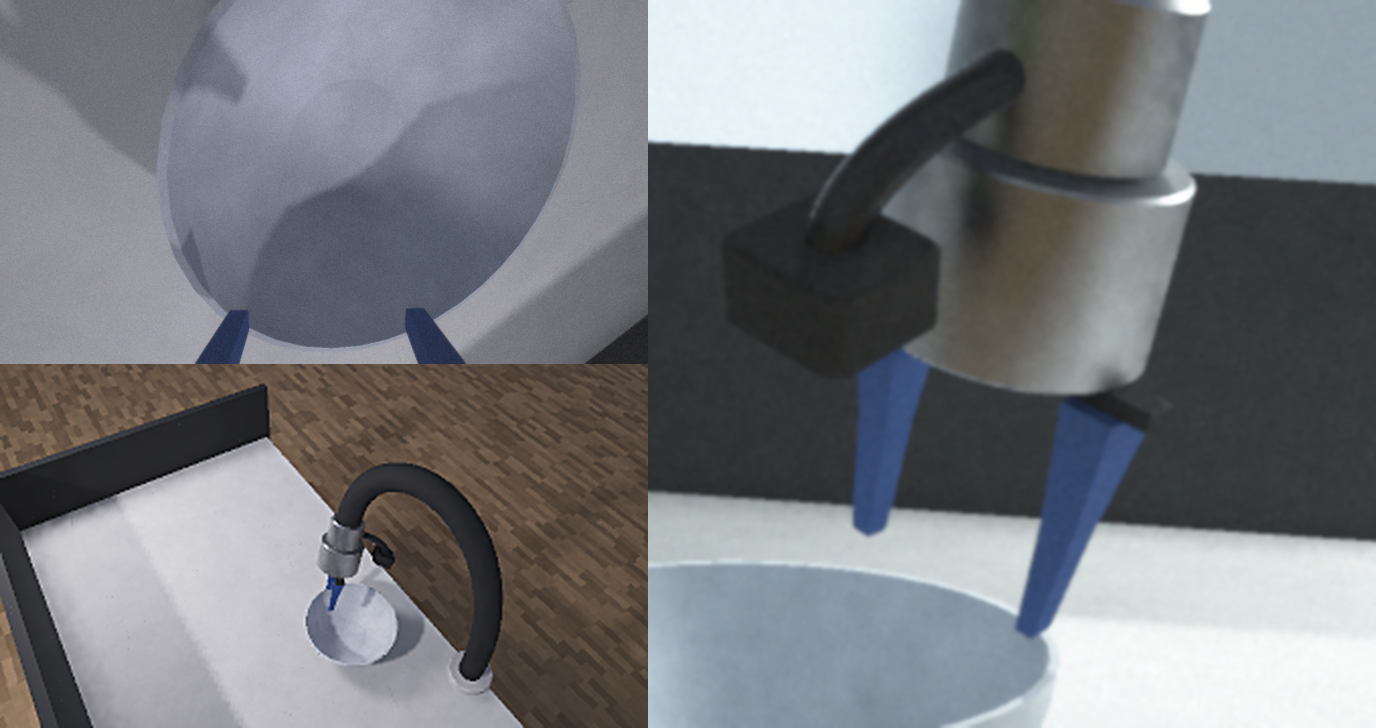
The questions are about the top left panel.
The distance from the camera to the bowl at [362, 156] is 0.19 m.
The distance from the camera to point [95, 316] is 0.18 m.
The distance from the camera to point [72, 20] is 0.13 m.
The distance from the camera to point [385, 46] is 0.16 m.
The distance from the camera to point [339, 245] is 0.20 m.
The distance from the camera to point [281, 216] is 0.18 m.
